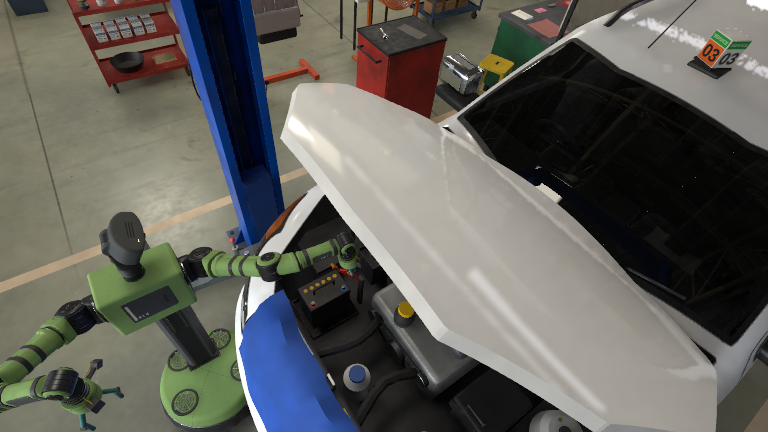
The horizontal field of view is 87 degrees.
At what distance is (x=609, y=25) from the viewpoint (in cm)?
204.3

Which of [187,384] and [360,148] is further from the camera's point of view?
[187,384]

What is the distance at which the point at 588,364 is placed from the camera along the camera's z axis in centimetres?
76.8

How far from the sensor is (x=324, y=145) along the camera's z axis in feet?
3.131

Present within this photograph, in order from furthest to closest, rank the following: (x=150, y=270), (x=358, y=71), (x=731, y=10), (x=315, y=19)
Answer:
(x=315, y=19), (x=358, y=71), (x=731, y=10), (x=150, y=270)

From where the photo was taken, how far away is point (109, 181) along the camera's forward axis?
3.424m

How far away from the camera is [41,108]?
3.940 meters

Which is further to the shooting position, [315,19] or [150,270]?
[315,19]

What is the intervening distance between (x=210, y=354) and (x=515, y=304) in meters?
2.040

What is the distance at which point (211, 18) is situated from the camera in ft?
6.093

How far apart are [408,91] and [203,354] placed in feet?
8.769

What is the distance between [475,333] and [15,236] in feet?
12.200

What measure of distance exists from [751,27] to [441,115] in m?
2.675

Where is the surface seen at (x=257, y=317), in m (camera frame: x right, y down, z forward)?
(-0.526, 0.422, 1.678)

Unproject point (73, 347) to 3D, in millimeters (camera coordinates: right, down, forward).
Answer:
(-1953, 827, 2538)

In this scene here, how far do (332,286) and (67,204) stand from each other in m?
2.723

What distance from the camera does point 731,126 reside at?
1.611m

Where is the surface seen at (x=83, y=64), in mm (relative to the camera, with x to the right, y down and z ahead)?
(-3322, -1675, 4460)

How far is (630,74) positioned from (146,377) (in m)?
3.105

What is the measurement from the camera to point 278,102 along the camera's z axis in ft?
14.172

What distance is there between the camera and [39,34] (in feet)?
15.641

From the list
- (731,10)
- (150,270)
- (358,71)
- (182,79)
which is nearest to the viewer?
(150,270)

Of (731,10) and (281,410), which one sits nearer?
(281,410)
